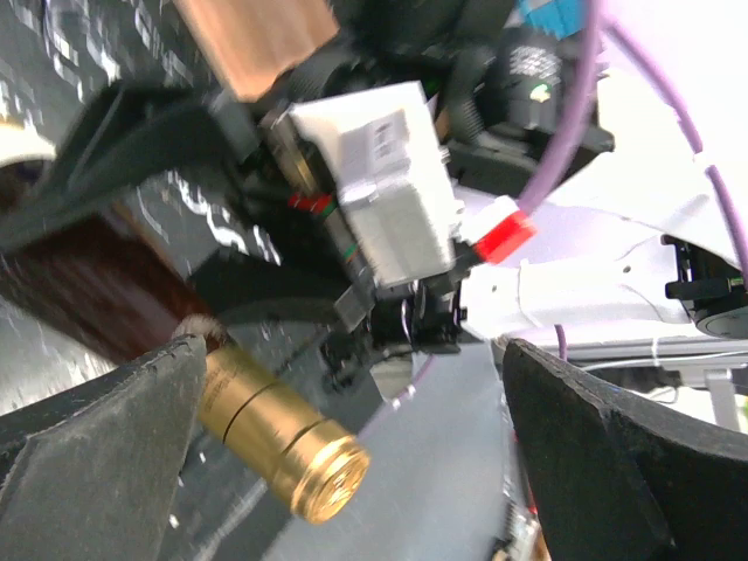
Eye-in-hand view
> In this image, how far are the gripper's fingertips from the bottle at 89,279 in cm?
12.1 cm
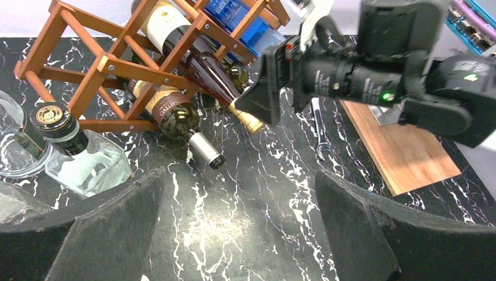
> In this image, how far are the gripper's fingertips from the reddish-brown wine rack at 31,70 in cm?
38.1 cm
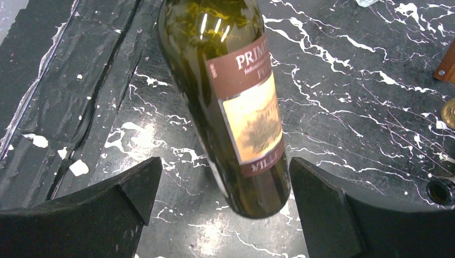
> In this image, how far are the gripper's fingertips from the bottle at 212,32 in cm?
7.9 cm
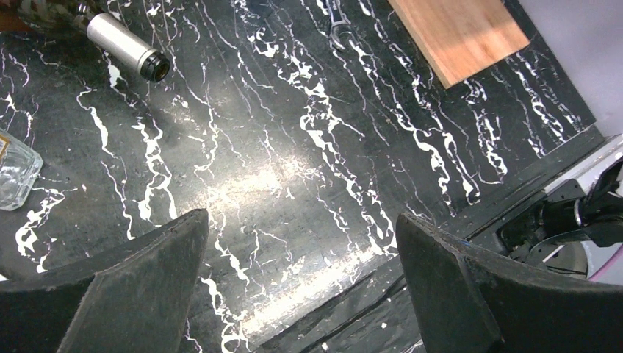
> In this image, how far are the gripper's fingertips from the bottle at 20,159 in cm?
30.6 cm
